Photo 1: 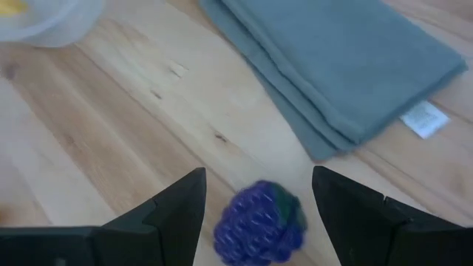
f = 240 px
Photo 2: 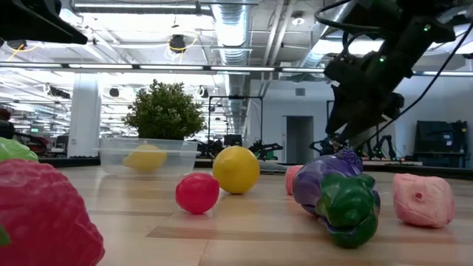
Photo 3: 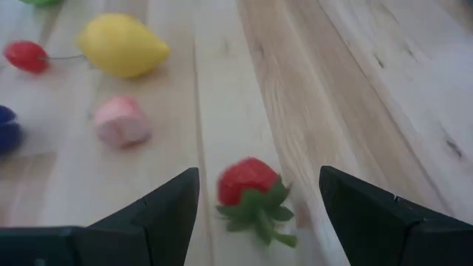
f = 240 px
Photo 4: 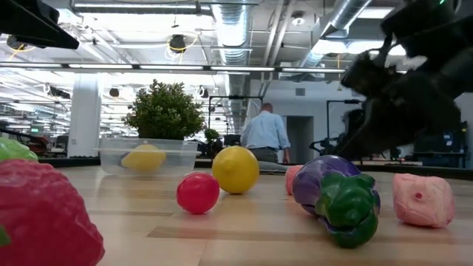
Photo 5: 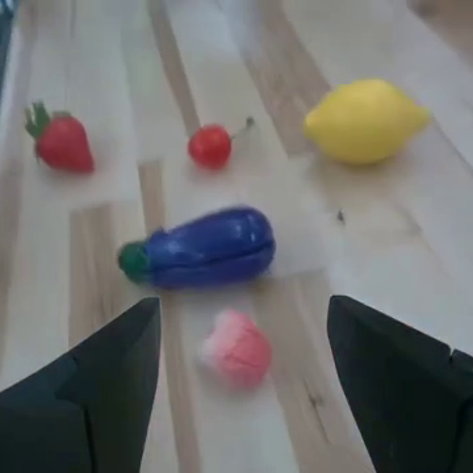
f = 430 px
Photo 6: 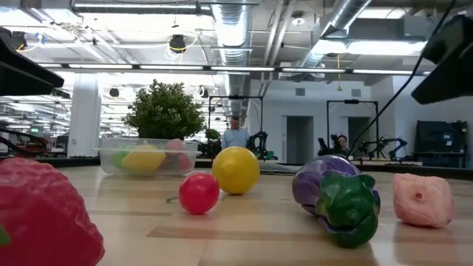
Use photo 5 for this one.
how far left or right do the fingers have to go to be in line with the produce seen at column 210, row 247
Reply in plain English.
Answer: Seen from the wrist camera, the produce seen at column 210, row 247 is offset from the fingertips by 0.008 m to the left.
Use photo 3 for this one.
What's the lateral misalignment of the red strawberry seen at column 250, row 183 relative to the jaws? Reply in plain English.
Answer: Centering the tool tip on the red strawberry seen at column 250, row 183 calls for a sideways translation of 0.005 m to the left.
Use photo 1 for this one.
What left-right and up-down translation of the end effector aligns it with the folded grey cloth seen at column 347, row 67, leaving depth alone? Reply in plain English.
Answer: Lining up the fingers on the folded grey cloth seen at column 347, row 67 means moving them 0.073 m to the right and 0.039 m up.
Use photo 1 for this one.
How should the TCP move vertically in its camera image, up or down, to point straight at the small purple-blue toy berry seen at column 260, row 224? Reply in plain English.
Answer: For pointing at the small purple-blue toy berry seen at column 260, row 224, the required shift in the wrist image is down.
